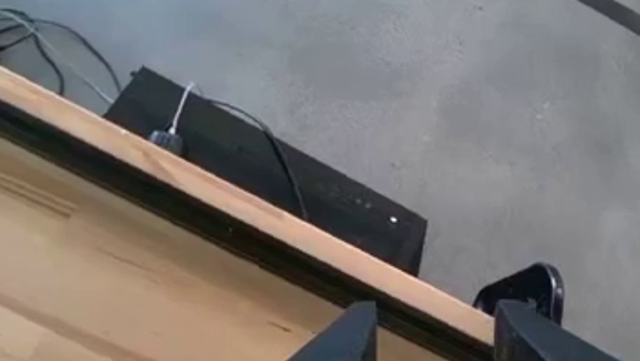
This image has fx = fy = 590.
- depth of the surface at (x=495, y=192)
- I'd estimate 1434 mm.
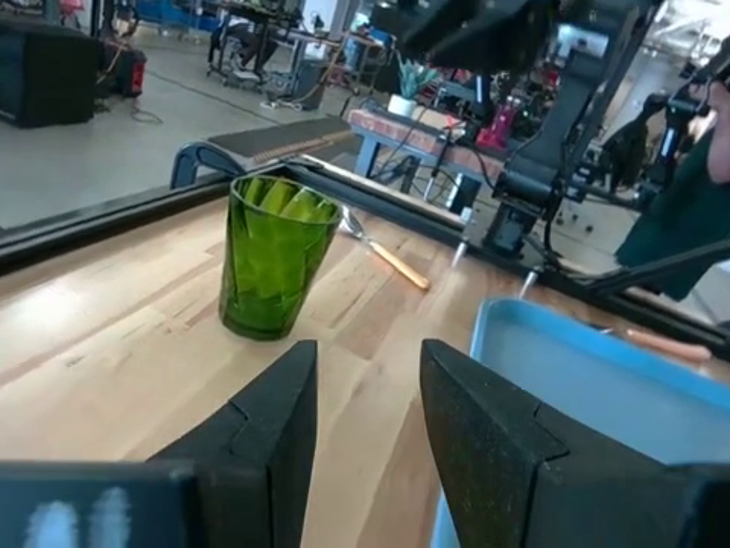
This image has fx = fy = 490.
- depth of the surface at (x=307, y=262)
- I'd estimate 381 mm.
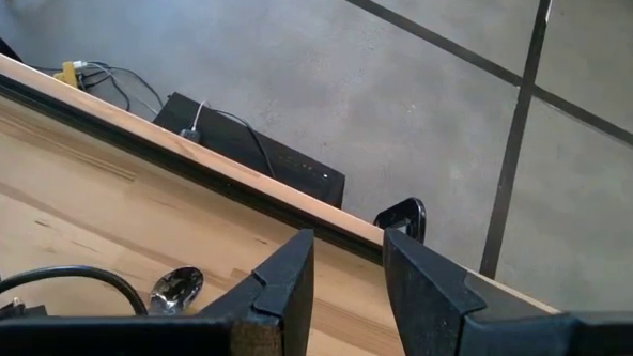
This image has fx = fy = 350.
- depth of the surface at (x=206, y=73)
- I'd estimate 1427 mm.
